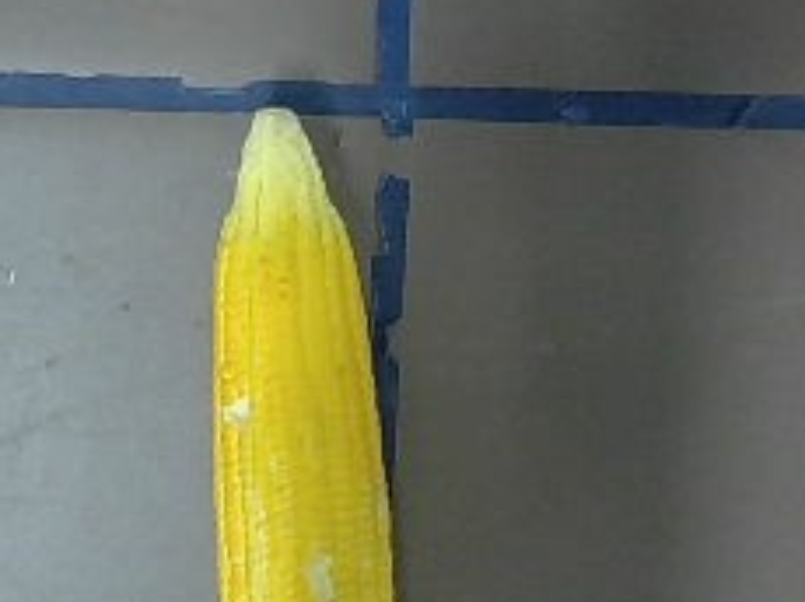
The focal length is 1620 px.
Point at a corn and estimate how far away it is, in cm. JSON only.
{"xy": [302, 523], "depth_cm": 45.1}
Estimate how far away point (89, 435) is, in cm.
50.1
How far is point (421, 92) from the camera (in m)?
0.48
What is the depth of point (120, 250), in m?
0.49
